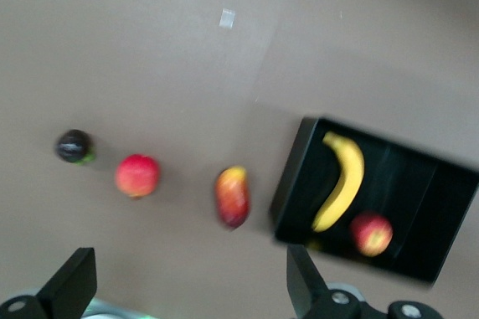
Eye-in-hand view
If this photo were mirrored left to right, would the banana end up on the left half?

yes

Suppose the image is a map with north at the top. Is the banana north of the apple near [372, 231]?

yes

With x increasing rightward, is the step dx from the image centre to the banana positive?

yes

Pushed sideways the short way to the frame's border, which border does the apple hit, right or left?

right

